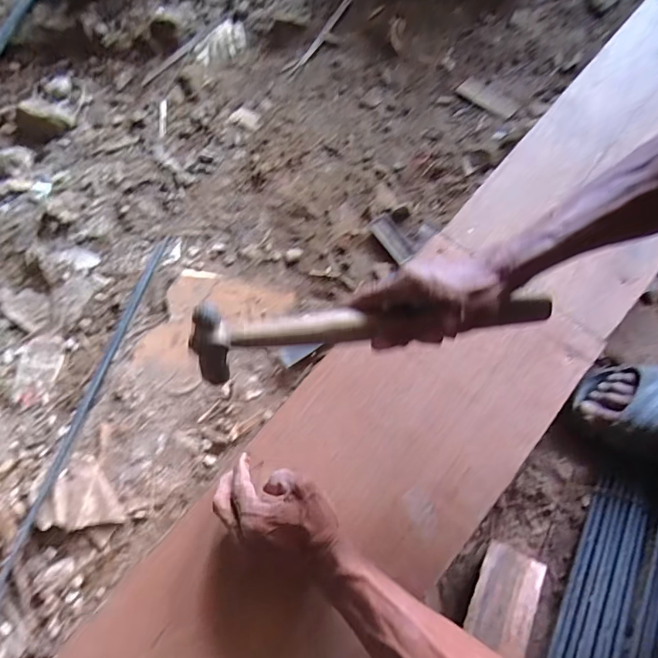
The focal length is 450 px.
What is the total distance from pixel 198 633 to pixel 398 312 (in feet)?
1.199

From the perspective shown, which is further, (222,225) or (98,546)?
(222,225)

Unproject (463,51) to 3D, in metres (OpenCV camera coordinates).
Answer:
(0.238, -0.490, 0.793)

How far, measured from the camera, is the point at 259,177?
0.752m

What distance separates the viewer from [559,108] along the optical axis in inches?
24.66

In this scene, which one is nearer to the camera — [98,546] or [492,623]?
[492,623]

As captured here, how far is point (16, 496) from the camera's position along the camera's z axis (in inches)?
24.08

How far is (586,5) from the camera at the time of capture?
0.782 meters

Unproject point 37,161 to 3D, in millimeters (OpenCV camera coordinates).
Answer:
(-518, -297, 797)

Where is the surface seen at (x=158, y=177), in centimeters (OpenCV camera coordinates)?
(-28.8, -25.6, 75.8)

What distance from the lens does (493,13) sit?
812 mm

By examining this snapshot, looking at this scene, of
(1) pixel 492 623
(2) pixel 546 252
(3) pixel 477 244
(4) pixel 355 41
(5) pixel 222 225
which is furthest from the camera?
(4) pixel 355 41

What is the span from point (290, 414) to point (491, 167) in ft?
1.679

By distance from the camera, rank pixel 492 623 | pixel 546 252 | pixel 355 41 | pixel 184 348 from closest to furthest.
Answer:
pixel 546 252, pixel 492 623, pixel 184 348, pixel 355 41

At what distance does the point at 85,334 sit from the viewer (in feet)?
2.240

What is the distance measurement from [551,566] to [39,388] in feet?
2.364

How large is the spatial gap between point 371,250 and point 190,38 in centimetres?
57.2

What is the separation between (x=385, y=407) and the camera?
0.508 m

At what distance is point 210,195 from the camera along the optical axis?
0.749m

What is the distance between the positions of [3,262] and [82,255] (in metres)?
0.142

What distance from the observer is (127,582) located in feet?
1.517

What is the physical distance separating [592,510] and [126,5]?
3.683 ft

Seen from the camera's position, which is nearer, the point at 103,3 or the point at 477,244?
the point at 477,244
